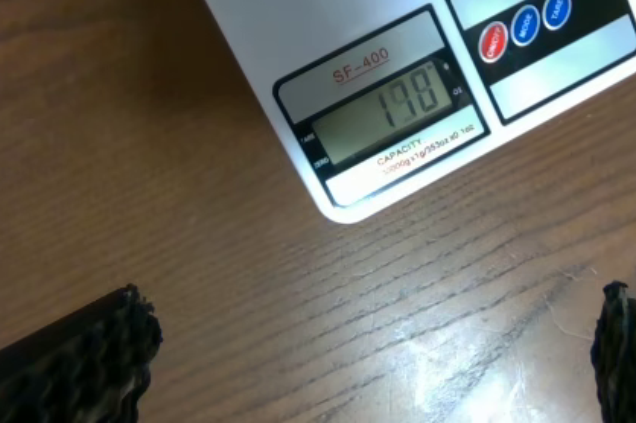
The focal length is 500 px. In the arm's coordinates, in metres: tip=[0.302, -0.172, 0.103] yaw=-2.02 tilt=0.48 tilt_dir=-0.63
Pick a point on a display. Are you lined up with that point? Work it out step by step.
Display: pixel (408, 101)
Where the gripper would land: (349, 235)
Offset right in the picture ≈ 0.020 m
Offset up in the picture ≈ 0.054 m
Picture right, in the arm's axes = (cos(yaw), sin(yaw)) = (cos(-2.02), sin(-2.02)) = (-0.434, -0.901)
Picture up, in the arm's axes = (-sin(yaw), cos(yaw)) = (0.901, -0.434)
Move = offset right * picture right + offset up * picture up = 0.020 * (-0.434, -0.901) + 0.054 * (0.901, -0.434) = (0.040, -0.041) m
New position = tip + move = (0.302, -0.172) + (0.040, -0.041) = (0.342, -0.213) m
Distance to move = sqrt(0.040^2 + (-0.041)^2) = 0.057 m
Lined up (within 0.02 m)? 0.057 >= 0.02, so no
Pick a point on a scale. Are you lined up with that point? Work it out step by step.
Scale: pixel (422, 41)
Where the gripper would land: (349, 235)
Offset right in the picture ≈ 0.025 m
Offset up in the picture ≈ 0.077 m
Picture right, in the arm's axes = (cos(yaw), sin(yaw)) = (cos(-2.02), sin(-2.02)) = (-0.434, -0.901)
Picture up, in the arm's axes = (-sin(yaw), cos(yaw)) = (0.901, -0.434)
Move = offset right * picture right + offset up * picture up = 0.025 * (-0.434, -0.901) + 0.077 * (0.901, -0.434) = (0.059, -0.056) m
New position = tip + move = (0.302, -0.172) + (0.059, -0.056) = (0.361, -0.228) m
Distance to move = sqrt(0.059^2 + (-0.056)^2) = 0.081 m
Lined up (within 0.02 m)? 0.081 >= 0.02, so no
